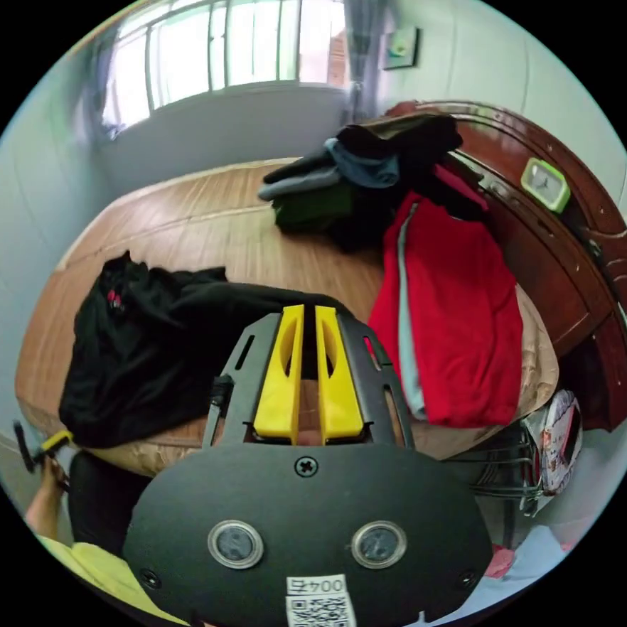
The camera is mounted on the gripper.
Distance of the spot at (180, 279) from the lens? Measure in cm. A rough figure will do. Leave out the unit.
47
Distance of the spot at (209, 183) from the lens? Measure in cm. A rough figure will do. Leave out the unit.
100
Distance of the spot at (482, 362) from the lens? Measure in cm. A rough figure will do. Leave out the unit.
31
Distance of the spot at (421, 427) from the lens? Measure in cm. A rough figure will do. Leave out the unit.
33
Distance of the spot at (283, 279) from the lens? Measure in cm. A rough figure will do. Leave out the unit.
55
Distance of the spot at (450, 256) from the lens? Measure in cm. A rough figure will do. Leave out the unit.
51
